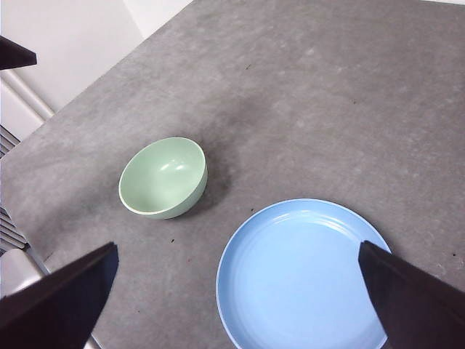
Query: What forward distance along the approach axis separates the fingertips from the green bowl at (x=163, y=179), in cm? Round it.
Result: 40 centimeters
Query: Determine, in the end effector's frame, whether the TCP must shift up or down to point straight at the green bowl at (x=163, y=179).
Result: down
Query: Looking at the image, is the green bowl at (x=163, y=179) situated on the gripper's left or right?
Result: left
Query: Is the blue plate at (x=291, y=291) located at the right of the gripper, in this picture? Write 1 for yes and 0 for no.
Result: 1
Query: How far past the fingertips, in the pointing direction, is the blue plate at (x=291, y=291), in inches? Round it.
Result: 8 inches
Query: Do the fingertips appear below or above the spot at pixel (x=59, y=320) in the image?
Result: above
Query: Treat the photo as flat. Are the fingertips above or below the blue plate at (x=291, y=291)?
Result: above
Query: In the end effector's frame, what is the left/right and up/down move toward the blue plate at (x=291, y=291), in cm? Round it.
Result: 6 centimeters right and 19 centimeters down
